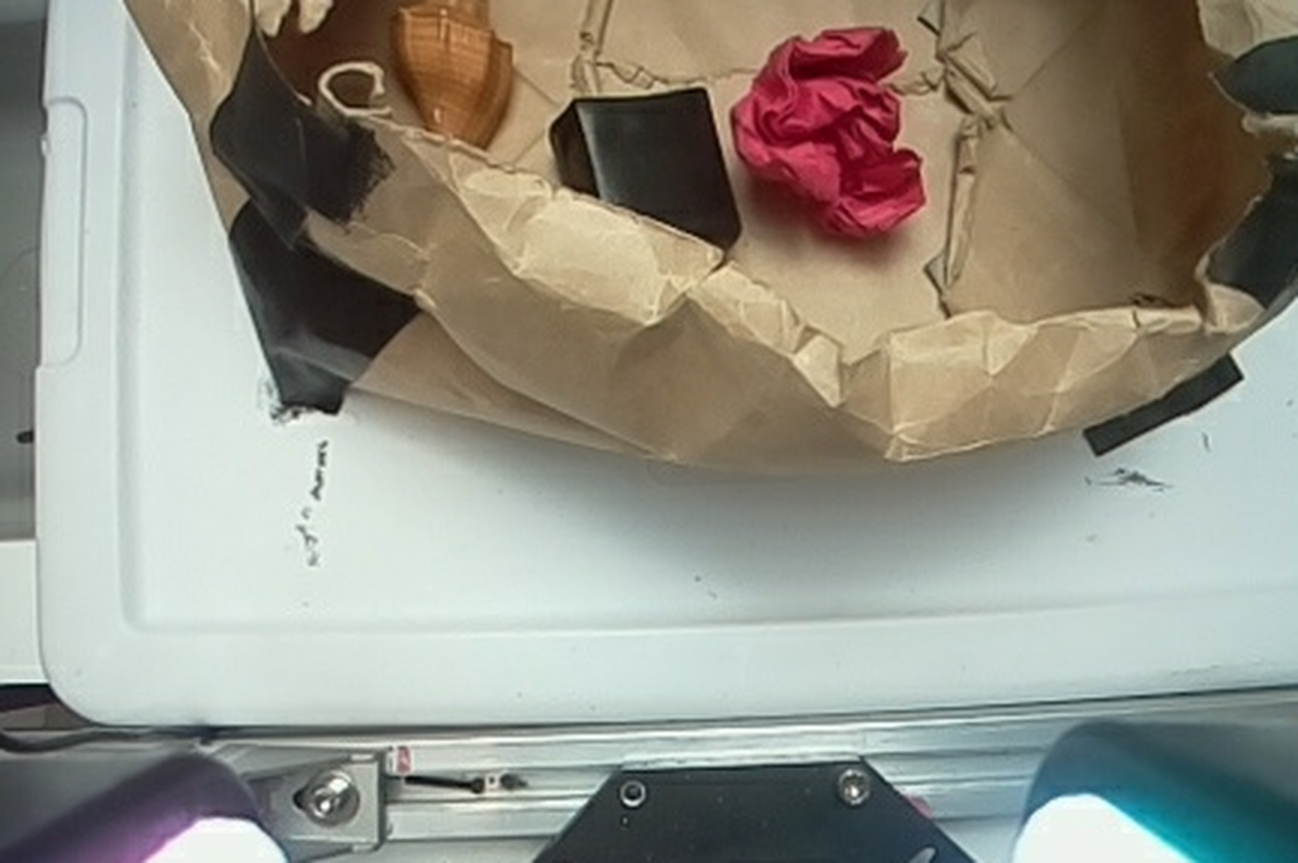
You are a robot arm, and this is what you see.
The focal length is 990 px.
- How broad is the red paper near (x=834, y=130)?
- 4.4 centimetres
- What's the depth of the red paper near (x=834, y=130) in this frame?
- 26.3 centimetres
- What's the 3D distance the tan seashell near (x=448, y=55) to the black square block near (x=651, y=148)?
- 6.5 centimetres
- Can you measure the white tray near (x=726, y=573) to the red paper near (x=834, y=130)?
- 12.5 centimetres
